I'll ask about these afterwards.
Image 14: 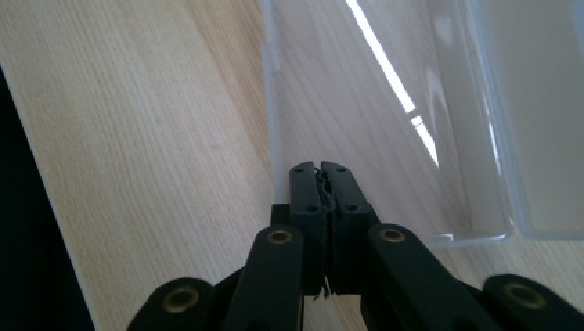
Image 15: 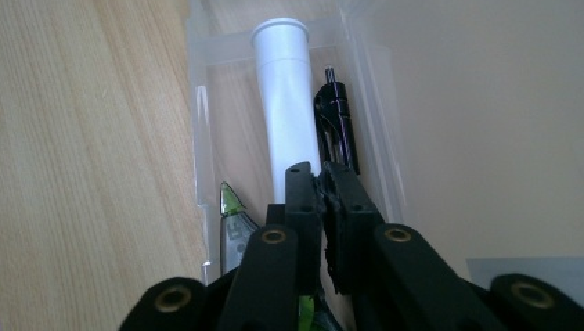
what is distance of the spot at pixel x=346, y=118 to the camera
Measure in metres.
0.11
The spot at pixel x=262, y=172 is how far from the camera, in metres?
0.14
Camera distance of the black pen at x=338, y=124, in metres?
0.11
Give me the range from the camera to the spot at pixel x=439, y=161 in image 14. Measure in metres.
0.11
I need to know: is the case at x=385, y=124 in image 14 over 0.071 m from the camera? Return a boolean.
true
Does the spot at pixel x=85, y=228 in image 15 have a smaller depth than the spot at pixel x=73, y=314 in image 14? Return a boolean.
false
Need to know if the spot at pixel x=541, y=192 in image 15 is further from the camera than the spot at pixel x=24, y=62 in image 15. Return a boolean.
false
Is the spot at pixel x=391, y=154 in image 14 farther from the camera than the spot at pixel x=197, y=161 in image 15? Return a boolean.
false
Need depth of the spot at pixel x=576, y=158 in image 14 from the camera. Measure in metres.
0.11
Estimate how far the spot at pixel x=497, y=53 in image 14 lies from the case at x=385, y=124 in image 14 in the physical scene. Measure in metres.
0.05
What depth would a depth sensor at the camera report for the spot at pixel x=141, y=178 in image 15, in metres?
0.14
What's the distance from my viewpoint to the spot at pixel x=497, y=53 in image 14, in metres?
0.12
